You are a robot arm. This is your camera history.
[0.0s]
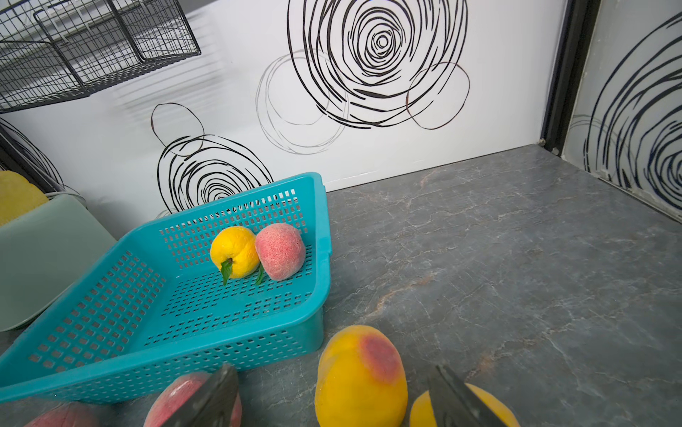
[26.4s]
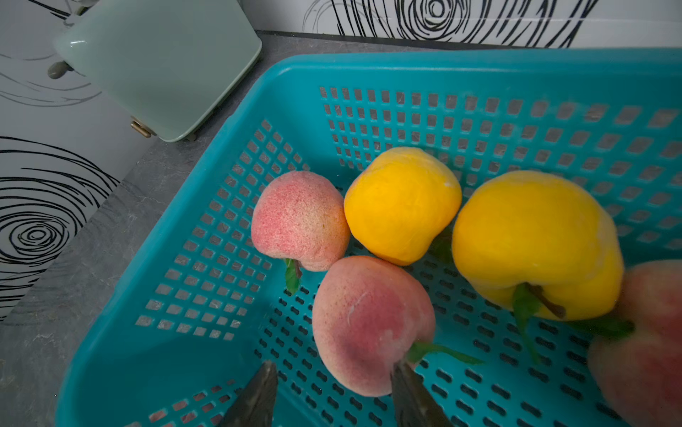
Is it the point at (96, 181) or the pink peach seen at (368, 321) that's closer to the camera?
the pink peach seen at (368, 321)
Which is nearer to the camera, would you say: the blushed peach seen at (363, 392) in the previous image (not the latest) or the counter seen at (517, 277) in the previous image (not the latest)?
the blushed peach
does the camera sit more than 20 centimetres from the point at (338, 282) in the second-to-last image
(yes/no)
yes
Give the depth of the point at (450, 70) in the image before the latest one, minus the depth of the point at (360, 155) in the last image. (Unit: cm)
24.0 centimetres
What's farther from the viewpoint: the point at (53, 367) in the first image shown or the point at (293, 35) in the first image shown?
the point at (293, 35) in the first image shown
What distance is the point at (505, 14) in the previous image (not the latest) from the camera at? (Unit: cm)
about 41.4 centimetres
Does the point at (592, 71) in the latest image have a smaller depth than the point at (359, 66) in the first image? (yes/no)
yes
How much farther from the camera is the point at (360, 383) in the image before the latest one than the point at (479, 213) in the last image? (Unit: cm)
3.5 centimetres
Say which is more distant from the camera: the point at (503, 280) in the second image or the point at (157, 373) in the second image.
the point at (157, 373) in the second image
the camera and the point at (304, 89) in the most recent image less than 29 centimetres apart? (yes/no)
yes
